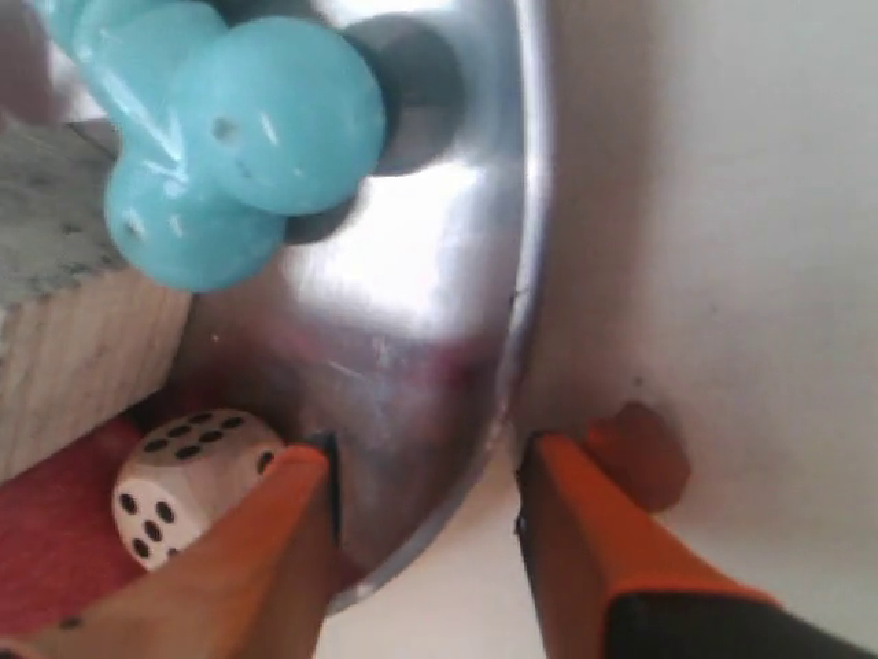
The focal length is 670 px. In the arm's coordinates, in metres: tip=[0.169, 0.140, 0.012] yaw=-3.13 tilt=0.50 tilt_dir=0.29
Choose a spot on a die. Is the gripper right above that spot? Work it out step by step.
Die: at (199, 463)
Where the gripper would land: (461, 444)
Offset right in the image ≈ -0.049 m
Offset up in the image ≈ -0.010 m
Image right, in the arm's axes = (cos(yaw), sin(yaw)) = (cos(-3.13), sin(-3.13)) = (-1.000, -0.012)
Image up, in the arm's axes = (-sin(yaw), cos(yaw)) = (0.012, -1.000)
Move = offset right · image right + offset up · image up = -0.049 · (-1.000, -0.012) + (-0.010) · (0.012, -1.000) = (0.049, 0.011) m
New position = tip + move = (0.169, 0.140) + (0.049, 0.011) = (0.218, 0.151) m
Length of the move = √(0.049² + 0.011²) = 0.050 m
Lined up (within 0.02 m)? 0.050 ≥ 0.02, so no
